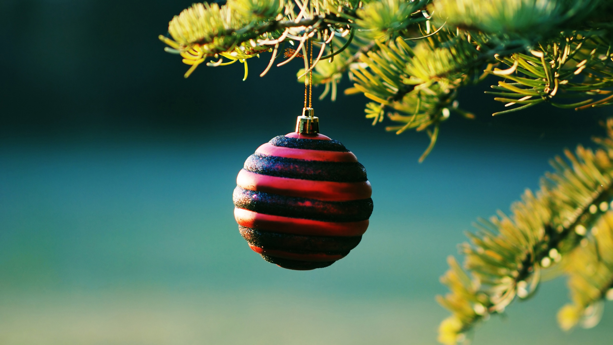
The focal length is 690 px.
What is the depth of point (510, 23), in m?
0.191
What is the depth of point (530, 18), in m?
0.190
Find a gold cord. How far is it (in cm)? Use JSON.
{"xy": [310, 77], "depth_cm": 30.1}
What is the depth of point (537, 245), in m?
0.211
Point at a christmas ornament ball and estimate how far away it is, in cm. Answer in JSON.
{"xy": [302, 201], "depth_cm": 29.0}
